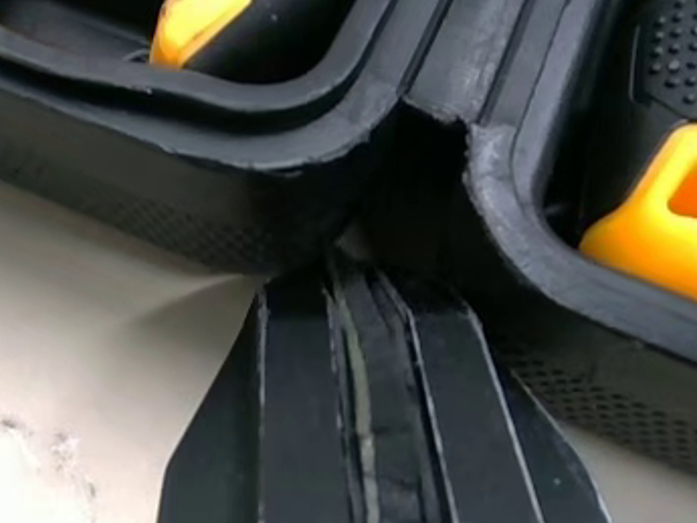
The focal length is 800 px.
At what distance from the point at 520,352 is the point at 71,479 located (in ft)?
0.165

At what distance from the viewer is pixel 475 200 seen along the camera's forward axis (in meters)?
0.072

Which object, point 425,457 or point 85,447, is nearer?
point 425,457

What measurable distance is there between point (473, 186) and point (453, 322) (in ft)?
0.041

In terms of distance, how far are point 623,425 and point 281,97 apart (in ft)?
0.164

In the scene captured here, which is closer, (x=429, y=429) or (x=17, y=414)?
(x=429, y=429)

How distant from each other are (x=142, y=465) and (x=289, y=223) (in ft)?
0.105

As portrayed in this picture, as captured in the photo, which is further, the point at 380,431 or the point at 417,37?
the point at 417,37

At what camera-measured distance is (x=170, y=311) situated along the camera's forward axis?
0.094m

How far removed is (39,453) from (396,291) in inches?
1.76

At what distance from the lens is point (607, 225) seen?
0.082 metres

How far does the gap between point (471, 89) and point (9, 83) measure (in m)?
0.045

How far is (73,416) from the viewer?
8.9 cm

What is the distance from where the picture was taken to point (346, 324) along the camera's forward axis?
0.071 meters

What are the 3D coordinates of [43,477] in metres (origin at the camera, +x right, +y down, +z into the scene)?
(-0.034, 0.024, 0.085)

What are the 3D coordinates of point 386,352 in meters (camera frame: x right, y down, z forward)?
(0.003, 0.008, 0.067)

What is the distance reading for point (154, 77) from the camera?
7.3 centimetres

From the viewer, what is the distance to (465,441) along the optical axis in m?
0.060

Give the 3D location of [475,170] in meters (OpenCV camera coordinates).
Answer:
(0.012, -0.008, 0.074)

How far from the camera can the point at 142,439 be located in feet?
0.289

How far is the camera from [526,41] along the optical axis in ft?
0.274
